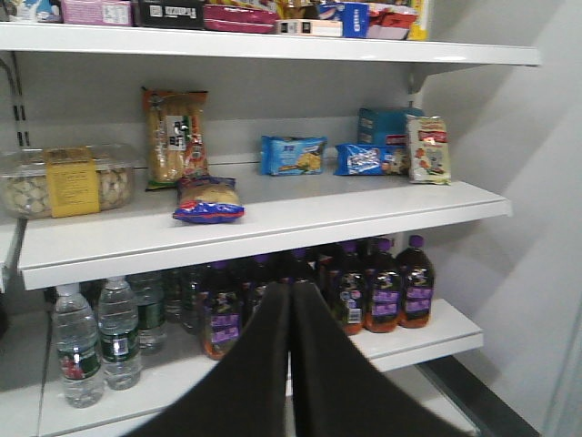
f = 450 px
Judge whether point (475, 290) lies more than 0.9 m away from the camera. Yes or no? yes
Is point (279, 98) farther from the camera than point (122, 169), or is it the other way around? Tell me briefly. I'd go with point (279, 98).
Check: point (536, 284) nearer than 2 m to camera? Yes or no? yes
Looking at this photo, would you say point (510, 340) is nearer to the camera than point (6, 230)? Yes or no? no
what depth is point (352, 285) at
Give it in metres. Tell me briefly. Estimated at 0.924 m.
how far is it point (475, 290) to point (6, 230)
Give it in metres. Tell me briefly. Straight line: 1.037 m.
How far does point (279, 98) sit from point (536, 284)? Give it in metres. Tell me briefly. About 0.705 m, straight-line.
